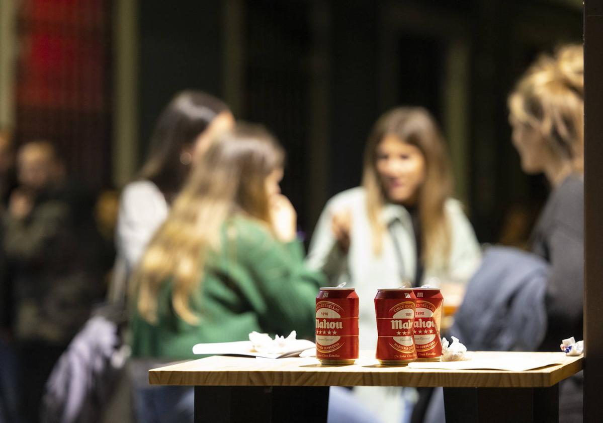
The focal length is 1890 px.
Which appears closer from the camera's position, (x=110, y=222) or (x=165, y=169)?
(x=165, y=169)

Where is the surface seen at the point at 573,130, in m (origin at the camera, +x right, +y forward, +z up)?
(0.93, 6.44, 0.28)

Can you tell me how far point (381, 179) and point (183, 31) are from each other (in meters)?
7.02

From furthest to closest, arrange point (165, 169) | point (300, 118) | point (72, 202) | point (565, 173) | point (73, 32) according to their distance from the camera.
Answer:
point (300, 118) → point (73, 32) → point (72, 202) → point (165, 169) → point (565, 173)

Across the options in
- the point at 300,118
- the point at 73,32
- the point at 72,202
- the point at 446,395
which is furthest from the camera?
the point at 300,118

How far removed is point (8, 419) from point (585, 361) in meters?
6.76

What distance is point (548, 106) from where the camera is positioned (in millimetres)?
6500

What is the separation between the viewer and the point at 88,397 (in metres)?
7.37

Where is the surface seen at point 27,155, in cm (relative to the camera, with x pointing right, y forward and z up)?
(-169, 1170, 34)

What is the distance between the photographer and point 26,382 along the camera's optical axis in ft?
34.3

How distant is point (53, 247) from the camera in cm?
1100

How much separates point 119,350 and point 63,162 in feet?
24.1

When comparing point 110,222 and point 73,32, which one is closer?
point 110,222

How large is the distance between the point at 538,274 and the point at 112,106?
30.8 ft

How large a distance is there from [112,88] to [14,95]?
3.87ft

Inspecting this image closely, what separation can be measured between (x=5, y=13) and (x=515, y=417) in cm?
1105

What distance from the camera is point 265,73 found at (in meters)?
17.8

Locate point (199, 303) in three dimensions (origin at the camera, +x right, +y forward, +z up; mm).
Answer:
(-349, 6469, -313)

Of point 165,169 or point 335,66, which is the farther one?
point 335,66

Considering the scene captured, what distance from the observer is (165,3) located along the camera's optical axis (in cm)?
1562

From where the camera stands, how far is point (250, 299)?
650 cm

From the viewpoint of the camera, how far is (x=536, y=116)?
661 centimetres

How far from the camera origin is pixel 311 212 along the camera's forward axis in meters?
18.5
